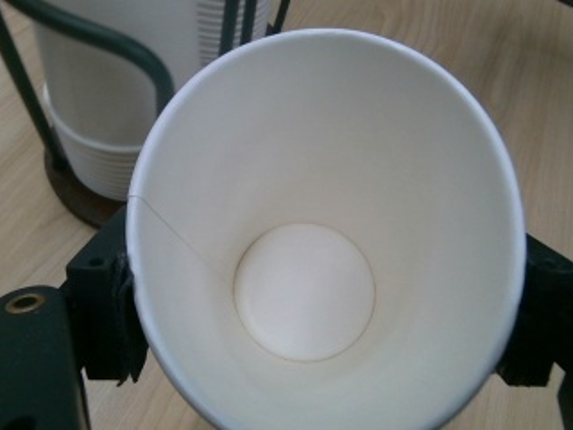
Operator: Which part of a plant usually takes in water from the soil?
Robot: The roots
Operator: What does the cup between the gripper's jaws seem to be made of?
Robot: It seems to be made of paper.
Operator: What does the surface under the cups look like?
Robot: It is a light brown surface with a wood grain pattern.
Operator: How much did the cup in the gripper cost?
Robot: Can't tell from the photo.
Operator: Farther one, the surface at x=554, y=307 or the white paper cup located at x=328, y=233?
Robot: The white paper cup located at x=328, y=233
